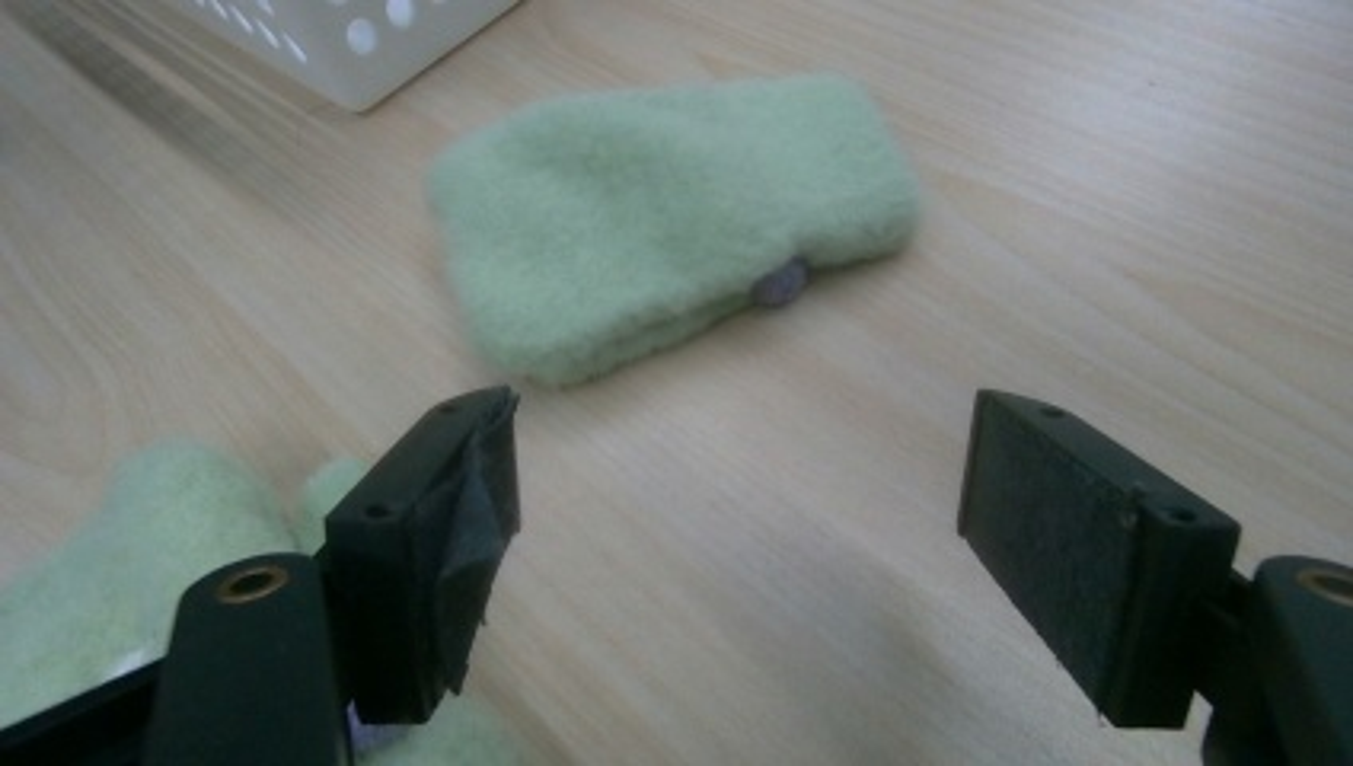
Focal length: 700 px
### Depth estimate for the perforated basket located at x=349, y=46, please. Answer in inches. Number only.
8

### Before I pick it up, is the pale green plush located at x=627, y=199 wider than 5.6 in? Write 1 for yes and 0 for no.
0

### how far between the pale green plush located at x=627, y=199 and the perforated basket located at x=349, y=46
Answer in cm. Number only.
11

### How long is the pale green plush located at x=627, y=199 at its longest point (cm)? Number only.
11

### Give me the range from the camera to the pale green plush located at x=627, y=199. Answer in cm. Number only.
16

